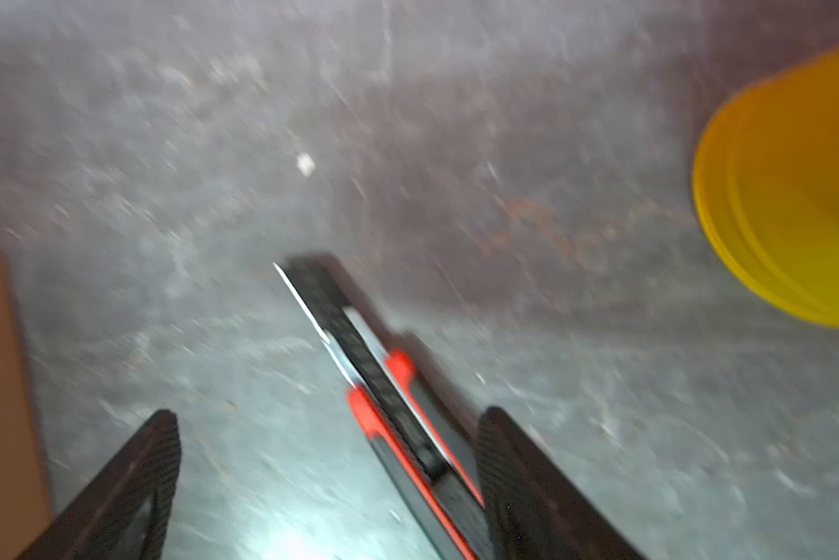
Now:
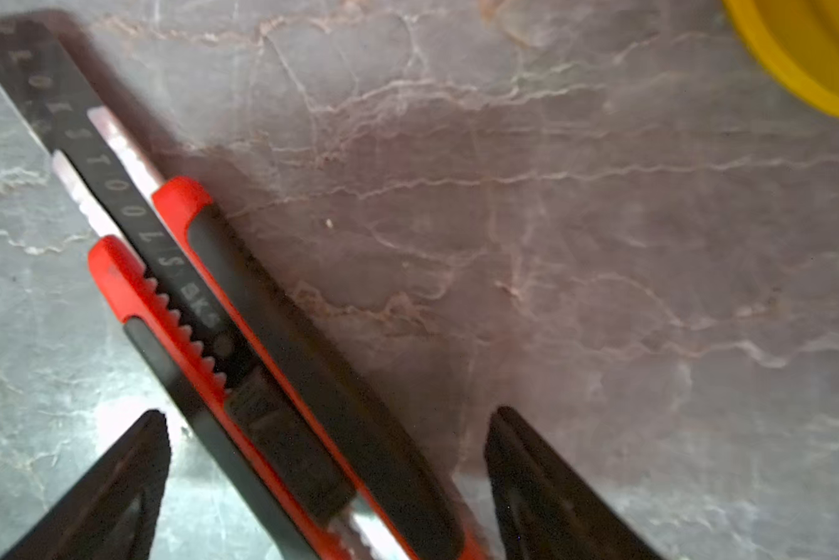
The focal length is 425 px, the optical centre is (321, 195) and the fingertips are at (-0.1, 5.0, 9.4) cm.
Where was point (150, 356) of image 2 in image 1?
[385, 460]
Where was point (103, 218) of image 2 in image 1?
[355, 374]
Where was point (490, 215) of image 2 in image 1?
[583, 376]
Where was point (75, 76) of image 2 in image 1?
[336, 289]
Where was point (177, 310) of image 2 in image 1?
[397, 431]
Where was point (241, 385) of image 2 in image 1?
[439, 481]
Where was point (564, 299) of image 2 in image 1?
[641, 435]
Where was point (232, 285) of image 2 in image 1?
[434, 420]
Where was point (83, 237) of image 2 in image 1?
[333, 382]
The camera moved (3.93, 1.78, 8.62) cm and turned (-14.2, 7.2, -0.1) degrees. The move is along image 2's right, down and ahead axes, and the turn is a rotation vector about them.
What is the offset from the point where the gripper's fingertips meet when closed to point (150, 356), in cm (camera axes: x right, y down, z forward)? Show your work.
Same point in image 1: (385, 460)
Lens distortion: small
With the camera's turn undone = (385, 460) rotated by (14.2, -7.2, 0.1) degrees = (327, 329)
Shift in x = 327 − 150 = 177 px
Pixels from centre = 327 − 321 = 6 px
Depth = (focal length × move right − pixels from centre × move ahead) ÷ shift = (425 × 3.93 − 6 × 8.62) ÷ 177 = (1670.25 − 51.72) ÷ 177 = 1618.53 ÷ 177 = 9.1 cm
Right of the camera ≈ -3.7 cm
Down from the camera ≈ 3.3 cm
From the fingertips = (right, down, depth) − fingertips = (-3.7, 3.3, 9.1) − (-0.1, 5.0, 9.4) = (-3.6, -1.7, -0.3) cm
Would the fingertips close on that exact spot? maybe
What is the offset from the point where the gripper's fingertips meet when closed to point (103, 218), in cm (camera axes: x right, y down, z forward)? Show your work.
Same point in image 1: (355, 374)
Lens distortion: small
With the camera's turn undone = (355, 374) rotated by (14.2, -7.2, 0.1) degrees = (301, 259)
Shift in x = 301 − 103 = 198 px
Pixels from centre = 301 − 321 = -20 px
Depth = (focal length × move right − pixels from centre × move ahead) ÷ shift = (425 × 3.93 − (-20) × 8.62) ÷ 198 = (1670.25 − (-172.4)) ÷ 198 = 1842.65 ÷ 198 = 9.3 cm
Right of the camera = (x − centre x) × depth ÷ focal length = (103 − 321) × 9.3 ÷ 425 = -4.8 cm
Down from the camera = (y − centre y) × depth ÷ focal length = (218 − 195) × 9.3 ÷ 425 = 0.5 cm
From the fingertips = (right, down, depth) − fingertips = (-4.8, 0.5, 9.3) − (-0.1, 5.0, 9.4) = (-4.7, -4.5, -0.1) cm
Would the fingertips close on that exact spot? no
